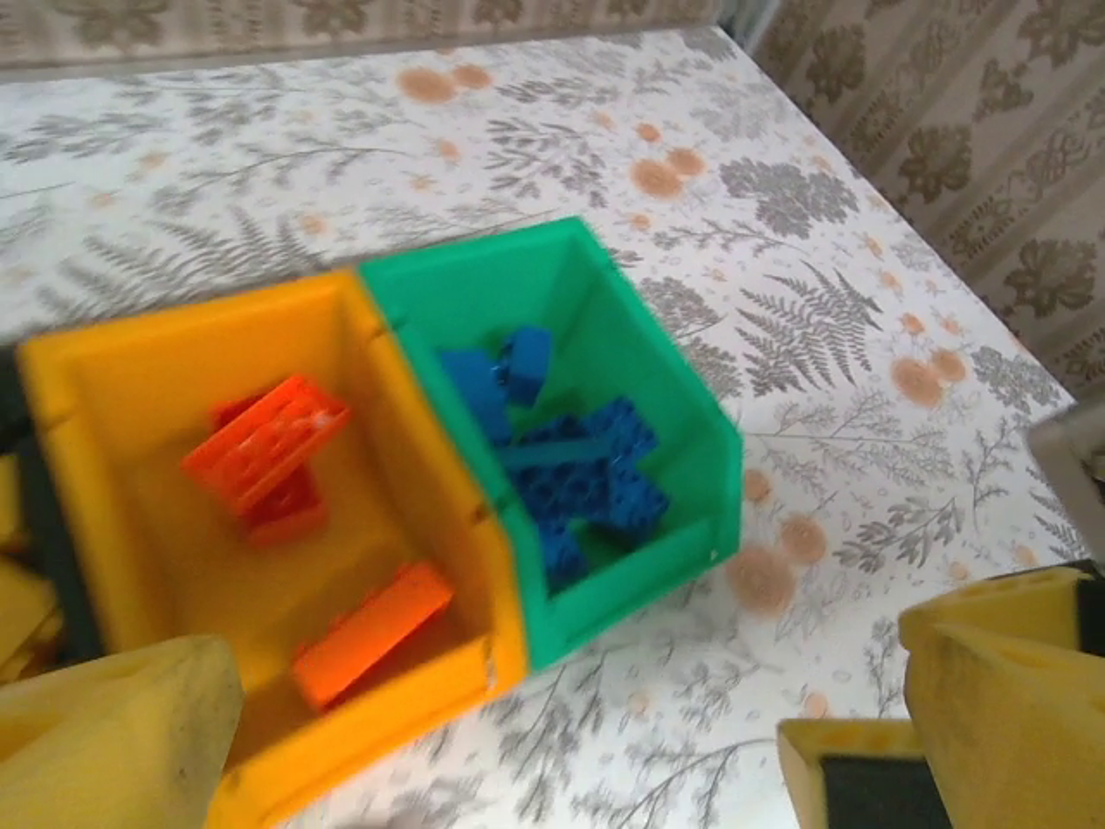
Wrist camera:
3D dist the blue lego located at (470, 367) to the red-orange lego located at (363, 638): 136 mm
the green bin located at (461, 294) longest visible dimension: 181 mm
est. length of the red-orange lego located at (363, 638): 64 mm
width across the red-orange lego located at (363, 638): 20 mm
the orange-yellow bin located at (125, 392) camera distance: 259 mm
